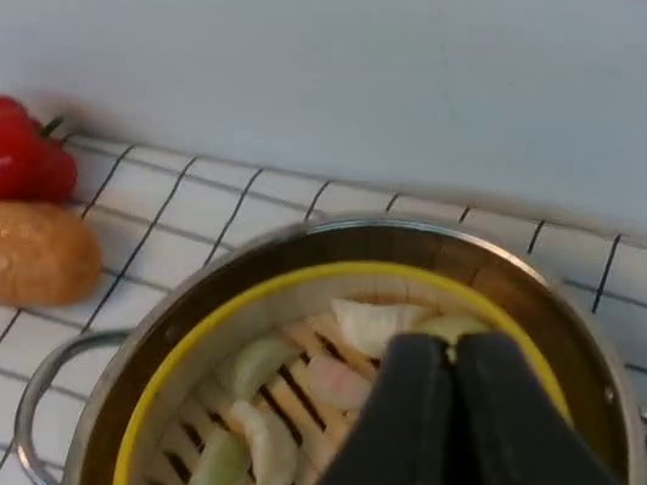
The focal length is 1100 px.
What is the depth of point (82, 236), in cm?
67.7
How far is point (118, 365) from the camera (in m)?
0.552
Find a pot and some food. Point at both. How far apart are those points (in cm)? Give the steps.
Pot: pixel (392, 240), depth ≈ 61.4 cm
Food: pixel (24, 258), depth ≈ 65.3 cm
Difference in the image plane ≈ 21.8 cm
Depth difference = 65.3 - 61.4 = 3.9 cm
Total distance = √(difference in the image plane² + depth difference²) = √(21.8² + 3.9²) = 22.1 cm
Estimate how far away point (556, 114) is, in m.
0.601
